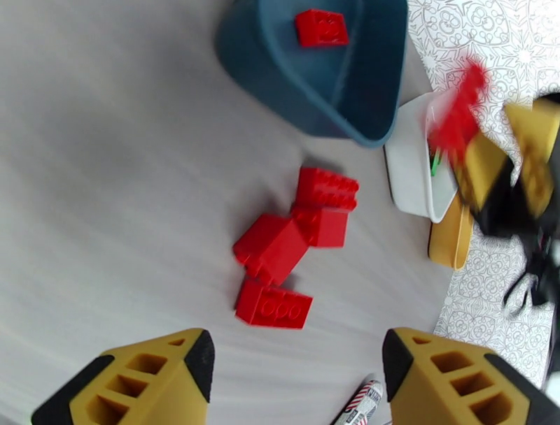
**Question:** For the square red studded plastic brick at (x=271, y=248) to reach the red lego at (x=319, y=27), which vertical direction in the image does it need to move?
**Answer:** Up.

**Question:** Moving the square red studded plastic brick at (x=271, y=248) toward the dark teal-blue rounded plastic bin at (x=337, y=90): up or down, as seen in the picture?
**Answer:** Up.

**Question:** Which way must the dark teal-blue rounded plastic bin at (x=337, y=90) move, left or right in the image, to line up with the gripper?
**Answer:** Left.

**Question:** Keeping the red lego at (x=319, y=27) fixed, does the gripper need to slide rightward to come in line with it? Reply YES or NO.
**Answer:** YES.

**Question:** How should the gripper move sideways to get away from the square red studded plastic brick at (x=271, y=248): to the left or to the right?
**Answer:** Right.

